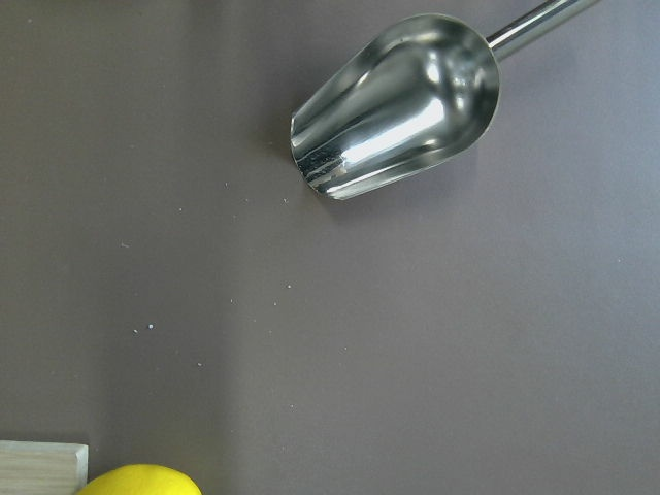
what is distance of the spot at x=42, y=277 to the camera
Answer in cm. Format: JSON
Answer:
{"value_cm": 33.8}
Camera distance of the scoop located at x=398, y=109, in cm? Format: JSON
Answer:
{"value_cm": 32.5}
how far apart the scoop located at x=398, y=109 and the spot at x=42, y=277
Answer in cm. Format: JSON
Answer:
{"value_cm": 27.6}
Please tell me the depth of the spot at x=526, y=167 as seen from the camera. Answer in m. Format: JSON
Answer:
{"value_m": 0.363}
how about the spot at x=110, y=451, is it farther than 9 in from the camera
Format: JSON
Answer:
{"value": true}
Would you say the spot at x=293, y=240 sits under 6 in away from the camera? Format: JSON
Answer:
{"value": false}
